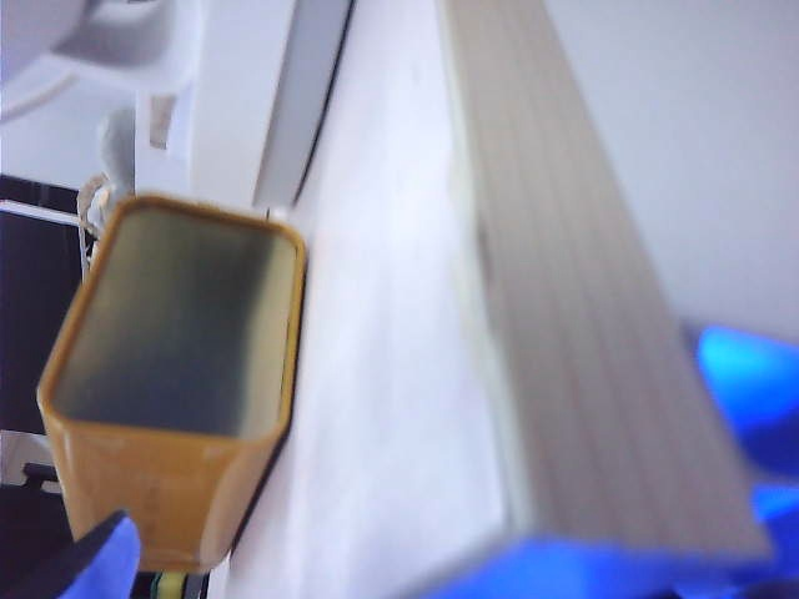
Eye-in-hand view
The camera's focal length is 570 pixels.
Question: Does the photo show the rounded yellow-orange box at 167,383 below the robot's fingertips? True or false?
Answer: false

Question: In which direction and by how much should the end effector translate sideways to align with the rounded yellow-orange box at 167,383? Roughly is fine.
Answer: left 5 cm

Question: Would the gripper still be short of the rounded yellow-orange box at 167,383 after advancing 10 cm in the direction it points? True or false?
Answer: false

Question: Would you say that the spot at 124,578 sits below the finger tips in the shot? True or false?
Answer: true

